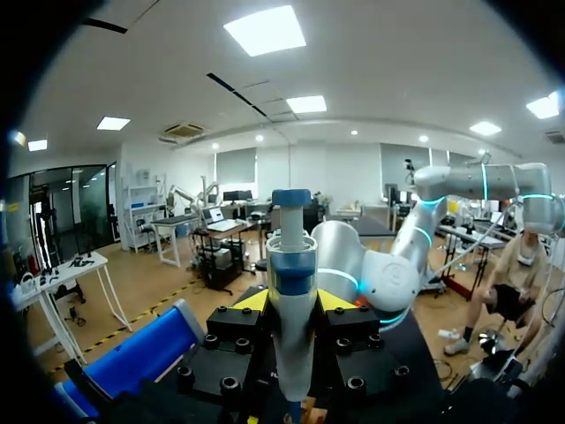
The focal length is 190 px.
How far does the camera sit from pixel (189, 282)? Answer: Pixel (189, 282) sits about 7.2 feet away.
how far away is pixel (231, 123) from the camera in this shot Answer: 11.2 feet from the camera.
depth from camera for pixel (406, 121) Answer: Roughly 9.5 feet.
What distance separates pixel (247, 225) from the camera? Answer: Roughly 7.7 feet.
